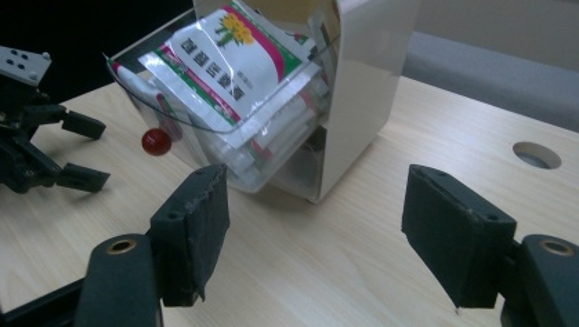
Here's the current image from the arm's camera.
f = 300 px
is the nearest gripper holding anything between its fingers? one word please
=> no
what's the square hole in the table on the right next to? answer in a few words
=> the hole is round, near the table's back edge
How far is point <220, 36> from the little red knob at <156, 142>? I need it in mm. Answer in JSON.
=> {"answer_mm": 73}
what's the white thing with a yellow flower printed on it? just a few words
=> a packet with printed writing
